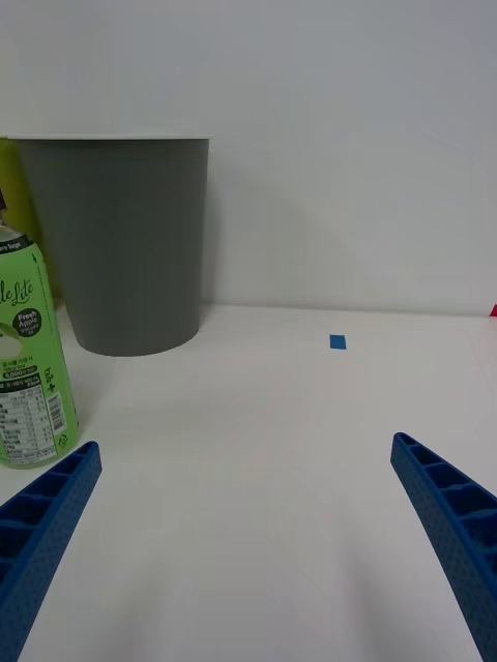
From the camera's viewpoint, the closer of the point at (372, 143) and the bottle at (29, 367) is the bottle at (29, 367).
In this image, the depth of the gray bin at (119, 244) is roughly 40 cm.
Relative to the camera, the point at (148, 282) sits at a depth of 43 cm.
